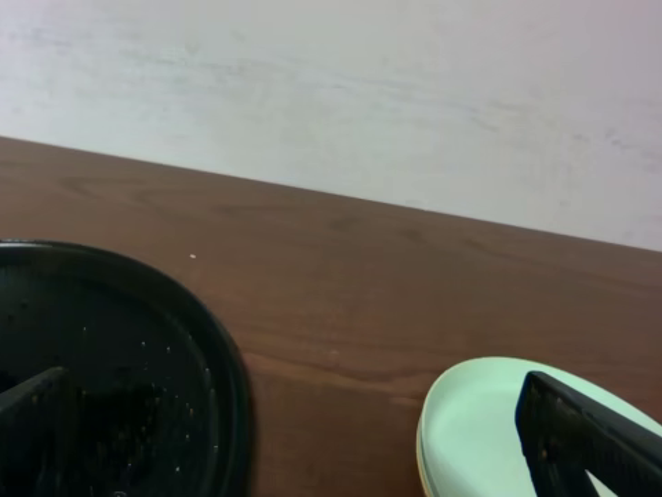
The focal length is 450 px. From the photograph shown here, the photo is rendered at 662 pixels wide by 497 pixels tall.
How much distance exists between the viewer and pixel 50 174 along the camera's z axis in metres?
0.53

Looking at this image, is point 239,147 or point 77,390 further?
point 239,147

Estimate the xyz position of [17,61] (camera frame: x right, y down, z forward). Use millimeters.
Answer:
(-406, -242, 539)

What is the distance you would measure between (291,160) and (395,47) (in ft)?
0.62

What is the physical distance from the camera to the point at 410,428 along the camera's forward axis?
1.004 feet

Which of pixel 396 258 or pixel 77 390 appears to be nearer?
pixel 77 390

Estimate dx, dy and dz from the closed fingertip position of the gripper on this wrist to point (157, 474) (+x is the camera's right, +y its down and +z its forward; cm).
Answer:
(-8.7, 9.1, 14.5)

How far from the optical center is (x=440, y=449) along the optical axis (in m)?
0.28

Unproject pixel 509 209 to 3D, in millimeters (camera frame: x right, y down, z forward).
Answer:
(242, -54, 634)

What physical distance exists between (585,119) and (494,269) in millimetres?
225

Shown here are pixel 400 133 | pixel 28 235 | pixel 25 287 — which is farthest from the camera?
pixel 400 133

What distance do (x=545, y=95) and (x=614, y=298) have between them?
248 millimetres

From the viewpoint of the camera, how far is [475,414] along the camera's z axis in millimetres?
317

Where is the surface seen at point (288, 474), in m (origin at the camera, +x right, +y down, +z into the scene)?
(-0.025, 0.131, 0.259)

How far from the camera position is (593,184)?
0.61 meters

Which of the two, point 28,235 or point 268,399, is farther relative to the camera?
point 28,235

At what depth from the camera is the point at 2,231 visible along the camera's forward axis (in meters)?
0.41

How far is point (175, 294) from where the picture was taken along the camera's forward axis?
35.4 cm

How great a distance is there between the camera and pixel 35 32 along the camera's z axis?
1.710 feet

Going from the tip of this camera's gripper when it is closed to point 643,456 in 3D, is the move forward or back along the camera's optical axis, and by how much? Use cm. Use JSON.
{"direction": "back", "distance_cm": 2.8}

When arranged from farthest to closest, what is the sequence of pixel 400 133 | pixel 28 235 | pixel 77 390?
pixel 400 133 → pixel 28 235 → pixel 77 390

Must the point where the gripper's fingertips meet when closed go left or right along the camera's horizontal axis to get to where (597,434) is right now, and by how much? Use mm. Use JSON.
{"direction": "right", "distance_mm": 51}

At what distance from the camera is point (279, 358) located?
338 mm

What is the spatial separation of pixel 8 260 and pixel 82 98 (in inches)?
11.92

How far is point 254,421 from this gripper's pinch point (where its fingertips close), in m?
0.21

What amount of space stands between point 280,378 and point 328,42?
399 millimetres

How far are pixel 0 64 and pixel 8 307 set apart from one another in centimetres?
40.6
